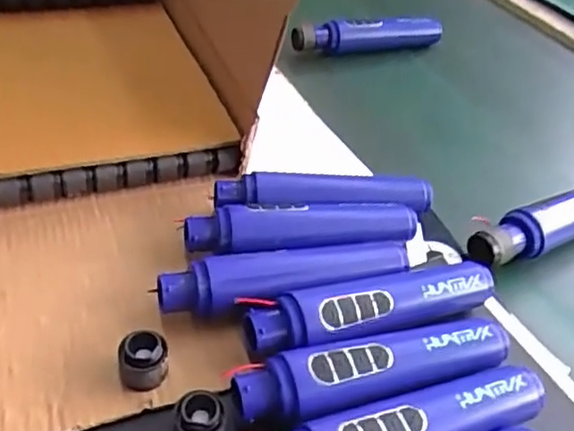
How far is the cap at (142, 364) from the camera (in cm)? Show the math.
Edges: (142, 329), (142, 392)
Real size ≈ 3.7 cm
Apparent size = 392 - 329 = 63 px
Focal length ≈ 640 px
Distance = focal length * real size / apparent size = 640 * 3.7 / 63 = 37.6 cm
